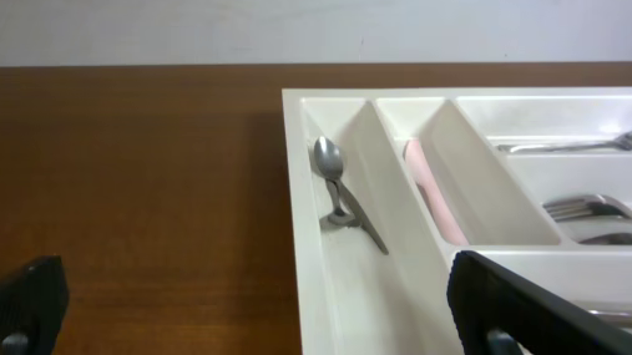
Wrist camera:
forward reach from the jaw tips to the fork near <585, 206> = 197 millimeters
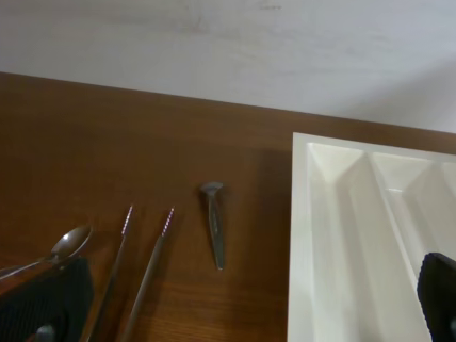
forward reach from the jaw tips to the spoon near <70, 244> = 165 millimeters
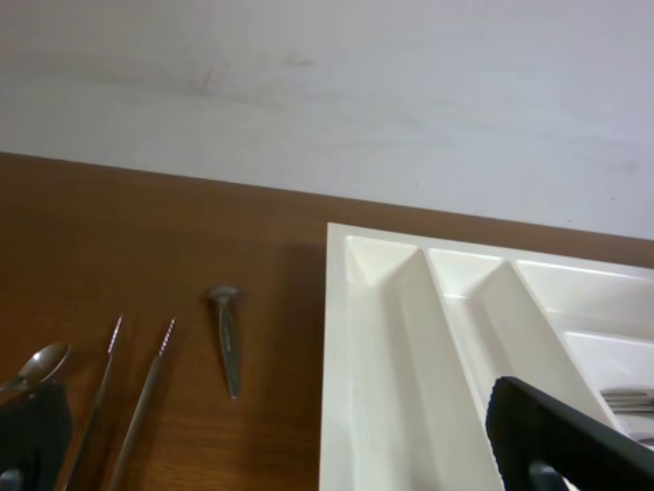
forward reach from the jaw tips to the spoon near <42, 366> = 165 millimeters
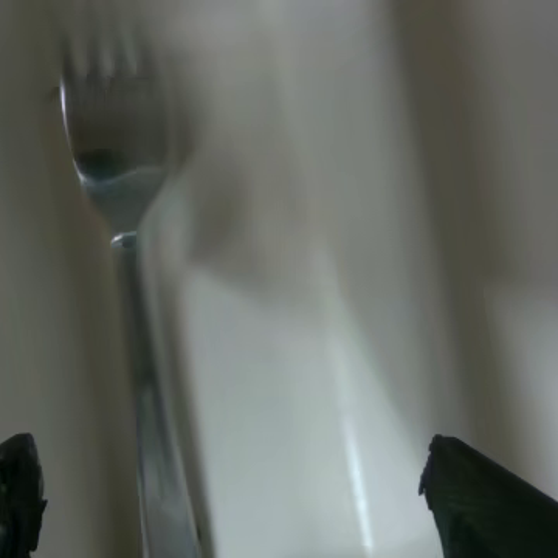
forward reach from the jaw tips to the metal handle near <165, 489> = 40 millimeters
